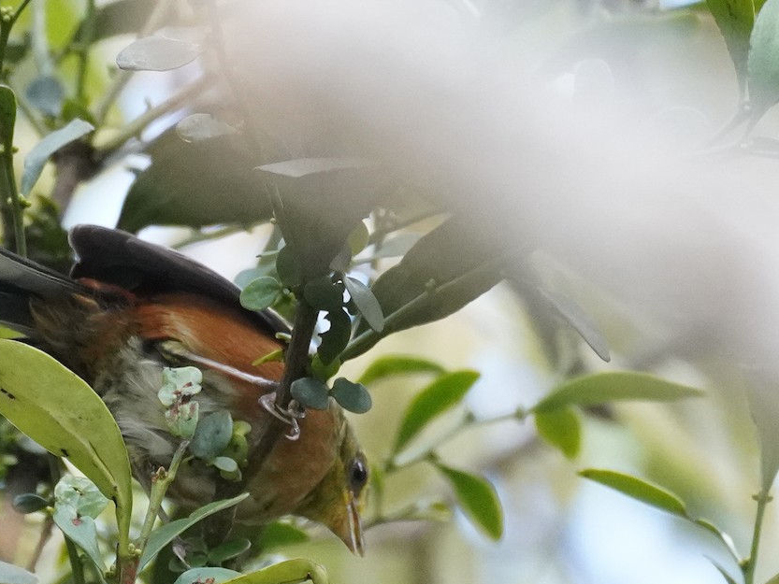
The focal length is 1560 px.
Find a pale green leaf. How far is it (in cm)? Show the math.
Location: (614, 389)
Edges: (533, 406), (697, 389)
Size in the image = √((697 − 533)² + (406 − 389)²) = 165 px
Physical size ≈ 4.1 cm
Distance = focal length × physical size / size in the image = 1560 × 4.1 / 165 = 38.8 cm
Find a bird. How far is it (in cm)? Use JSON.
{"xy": [160, 333], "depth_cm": 45.8}
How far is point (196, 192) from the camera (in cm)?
37.5
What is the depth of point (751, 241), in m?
0.306
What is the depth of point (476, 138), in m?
0.273
